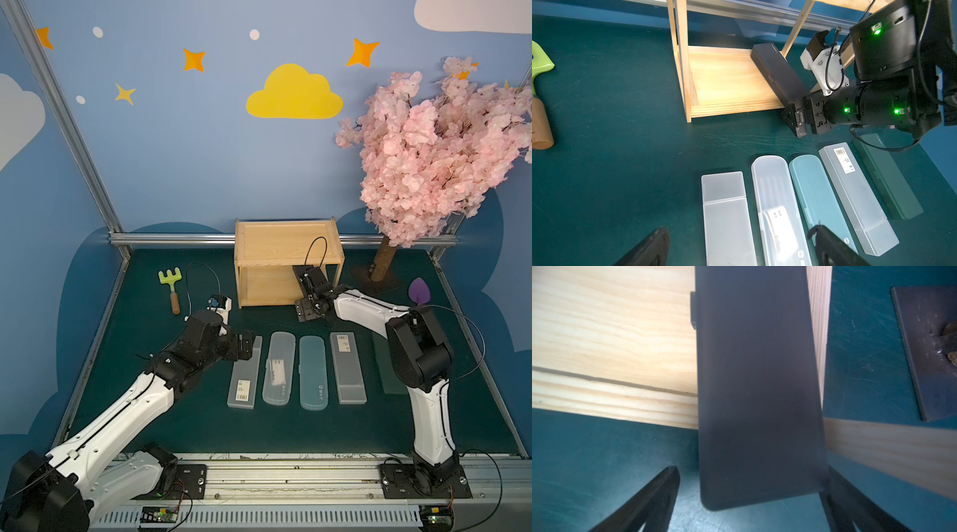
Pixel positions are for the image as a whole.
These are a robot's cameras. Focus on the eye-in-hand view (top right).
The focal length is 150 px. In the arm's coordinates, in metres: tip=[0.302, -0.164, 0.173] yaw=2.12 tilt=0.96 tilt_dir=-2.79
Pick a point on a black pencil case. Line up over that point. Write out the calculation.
Black pencil case: pixel (776, 71)
Going straight down, the gripper lands at: (715, 223)
Offset right in the picture: about 0.115 m
Offset up in the picture: about 0.294 m
Picture right, in the arm's axes = (cos(yaw), sin(yaw)) = (cos(2.12), sin(2.12)) = (-0.522, 0.853)
Picture up, in the arm's axes = (-sin(yaw), cos(yaw)) = (-0.853, -0.522)
Move = offset right * picture right + offset up * picture up = 0.115 * (-0.522, 0.853) + 0.294 * (-0.853, -0.522) = (-0.311, -0.055) m
Goal = tip + move = (0.302, -0.164) + (-0.311, -0.055) = (-0.009, -0.219) m
Length of the move = sqrt((-0.311)^2 + (-0.055)^2) = 0.316 m
Lined up already (within 0.02 m)? 0.316 >= 0.02, so no
